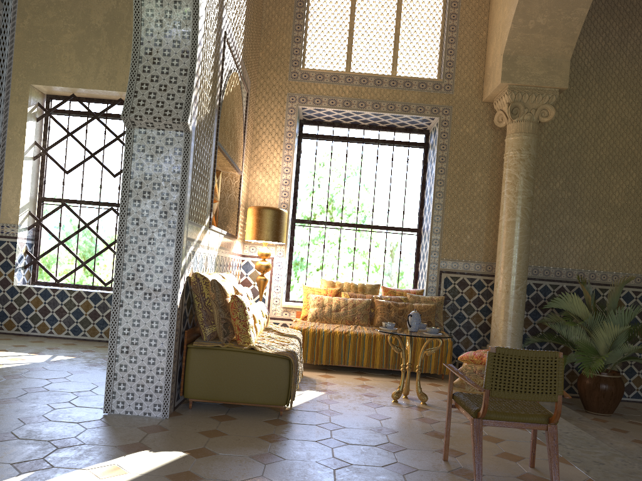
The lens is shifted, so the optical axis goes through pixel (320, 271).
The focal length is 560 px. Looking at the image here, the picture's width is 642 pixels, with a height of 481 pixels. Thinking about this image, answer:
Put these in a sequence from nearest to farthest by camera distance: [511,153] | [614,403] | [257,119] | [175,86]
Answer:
[175,86], [614,403], [511,153], [257,119]

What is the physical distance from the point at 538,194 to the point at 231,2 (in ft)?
22.4

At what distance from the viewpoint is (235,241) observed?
32.4 feet

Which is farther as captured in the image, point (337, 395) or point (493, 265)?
point (493, 265)

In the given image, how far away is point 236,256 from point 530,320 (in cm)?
590

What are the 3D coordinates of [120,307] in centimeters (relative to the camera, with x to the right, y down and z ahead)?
(-216, 39, 597)

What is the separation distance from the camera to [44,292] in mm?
10961

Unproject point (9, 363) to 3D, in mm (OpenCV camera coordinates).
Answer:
(-4598, 1362, 8201)

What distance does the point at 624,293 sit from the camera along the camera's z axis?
11.0 meters

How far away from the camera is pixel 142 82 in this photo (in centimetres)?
593

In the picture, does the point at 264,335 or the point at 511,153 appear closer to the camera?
the point at 264,335

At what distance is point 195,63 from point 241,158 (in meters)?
3.76

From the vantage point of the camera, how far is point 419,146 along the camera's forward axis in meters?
12.0

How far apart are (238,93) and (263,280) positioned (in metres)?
3.25

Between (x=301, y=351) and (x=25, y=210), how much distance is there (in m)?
6.93

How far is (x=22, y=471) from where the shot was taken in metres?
4.25

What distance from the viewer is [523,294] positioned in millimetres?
10130

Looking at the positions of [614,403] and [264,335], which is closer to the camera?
[264,335]

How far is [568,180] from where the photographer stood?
11.0 m

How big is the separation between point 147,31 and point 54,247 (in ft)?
22.3

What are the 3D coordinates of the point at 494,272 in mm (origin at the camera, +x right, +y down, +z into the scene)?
(3437, 25, 11007)

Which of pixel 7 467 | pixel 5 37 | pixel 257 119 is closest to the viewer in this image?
pixel 5 37

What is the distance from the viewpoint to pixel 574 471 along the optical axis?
17.4 ft
